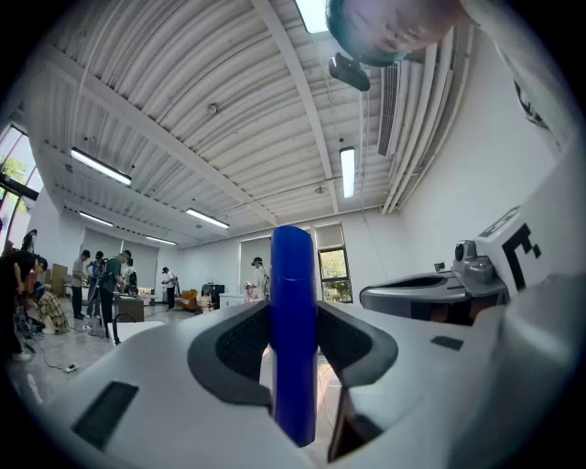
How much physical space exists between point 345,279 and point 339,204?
1999 millimetres

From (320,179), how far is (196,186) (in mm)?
2445

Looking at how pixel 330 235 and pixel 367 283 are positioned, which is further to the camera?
pixel 330 235

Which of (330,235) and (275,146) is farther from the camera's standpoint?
(330,235)

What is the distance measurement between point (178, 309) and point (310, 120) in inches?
270.03

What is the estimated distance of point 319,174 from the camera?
93.76 inches

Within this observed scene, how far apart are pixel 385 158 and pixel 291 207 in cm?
231.8

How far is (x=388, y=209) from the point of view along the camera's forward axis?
3050 mm

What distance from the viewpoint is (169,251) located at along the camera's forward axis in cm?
497.8

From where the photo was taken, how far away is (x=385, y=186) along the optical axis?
2693mm

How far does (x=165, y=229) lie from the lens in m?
4.056

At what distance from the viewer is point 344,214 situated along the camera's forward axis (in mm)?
3692

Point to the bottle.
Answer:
[294, 348]

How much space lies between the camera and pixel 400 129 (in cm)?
126.7

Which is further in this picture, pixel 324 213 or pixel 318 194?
pixel 324 213

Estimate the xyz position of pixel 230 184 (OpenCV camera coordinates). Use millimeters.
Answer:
(-1123, -938, 2341)

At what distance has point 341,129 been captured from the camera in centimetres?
150.7

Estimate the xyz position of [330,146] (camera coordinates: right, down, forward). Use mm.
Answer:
(567, -1307, 1774)
